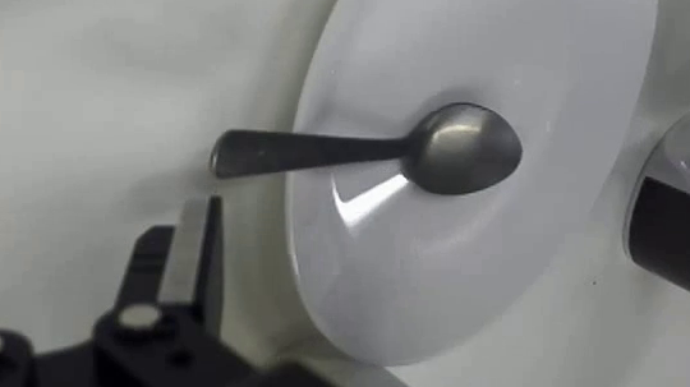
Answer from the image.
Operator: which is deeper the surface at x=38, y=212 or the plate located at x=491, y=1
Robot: The plate located at x=491, y=1
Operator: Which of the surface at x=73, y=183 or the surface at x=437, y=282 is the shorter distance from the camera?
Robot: The surface at x=73, y=183
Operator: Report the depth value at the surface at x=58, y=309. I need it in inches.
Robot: 8.6 inches
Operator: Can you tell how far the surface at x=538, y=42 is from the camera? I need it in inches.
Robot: 12.6 inches
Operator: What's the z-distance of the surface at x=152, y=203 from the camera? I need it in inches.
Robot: 8.9 inches
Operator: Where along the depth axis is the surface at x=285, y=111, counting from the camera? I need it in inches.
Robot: 9.8 inches
